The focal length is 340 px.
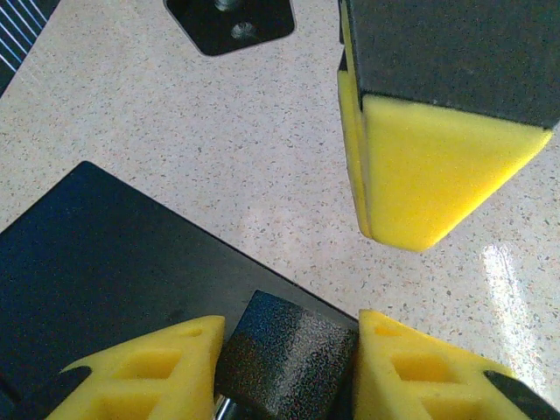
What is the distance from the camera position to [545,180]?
307 millimetres

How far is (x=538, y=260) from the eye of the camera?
0.274 meters

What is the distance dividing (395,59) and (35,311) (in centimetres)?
12.8

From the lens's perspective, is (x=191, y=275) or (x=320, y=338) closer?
(x=320, y=338)

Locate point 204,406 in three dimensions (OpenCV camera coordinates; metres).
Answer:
(-0.017, 0.043, 0.074)

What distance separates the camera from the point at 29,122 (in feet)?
1.344

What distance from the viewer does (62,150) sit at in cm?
38.3

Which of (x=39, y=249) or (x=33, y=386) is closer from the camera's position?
(x=33, y=386)

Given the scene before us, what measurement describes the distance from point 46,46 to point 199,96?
0.886ft

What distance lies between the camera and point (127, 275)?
0.374 ft

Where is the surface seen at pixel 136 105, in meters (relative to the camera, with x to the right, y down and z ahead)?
(-0.173, -0.125, 0.406)

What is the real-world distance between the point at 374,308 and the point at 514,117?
23.0 centimetres

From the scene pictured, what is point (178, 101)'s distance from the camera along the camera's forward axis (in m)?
0.402

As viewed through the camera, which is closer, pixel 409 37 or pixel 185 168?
pixel 409 37

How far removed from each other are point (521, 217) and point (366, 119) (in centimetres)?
29.8

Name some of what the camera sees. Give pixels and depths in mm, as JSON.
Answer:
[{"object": "padlock", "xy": [287, 362], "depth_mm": 82}]

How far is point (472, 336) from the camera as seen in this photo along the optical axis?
252mm

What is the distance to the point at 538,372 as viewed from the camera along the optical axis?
0.237 meters
